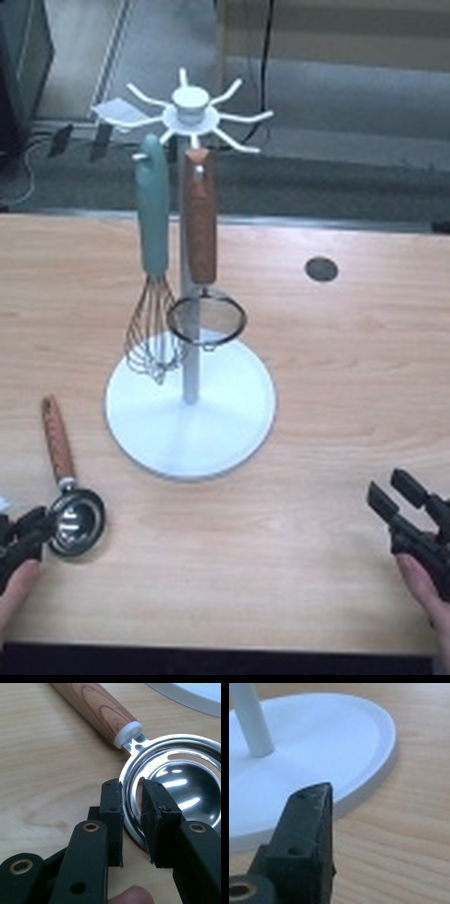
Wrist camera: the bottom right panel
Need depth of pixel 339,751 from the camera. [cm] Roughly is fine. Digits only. 32
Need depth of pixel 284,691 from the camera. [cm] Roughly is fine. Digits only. 48
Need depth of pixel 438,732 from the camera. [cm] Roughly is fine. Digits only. 34
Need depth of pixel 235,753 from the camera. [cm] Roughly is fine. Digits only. 36
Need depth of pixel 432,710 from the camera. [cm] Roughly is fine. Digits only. 38
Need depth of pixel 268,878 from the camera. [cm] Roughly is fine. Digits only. 7
